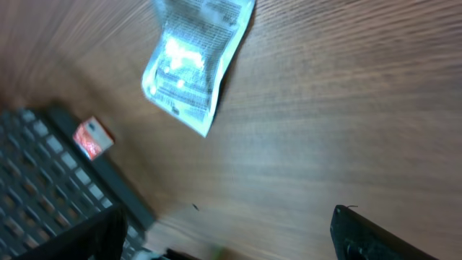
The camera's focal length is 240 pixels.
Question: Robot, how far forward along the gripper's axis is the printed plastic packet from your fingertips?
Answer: 4.3 in

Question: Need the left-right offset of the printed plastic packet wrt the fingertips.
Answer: Left: 0.7 in

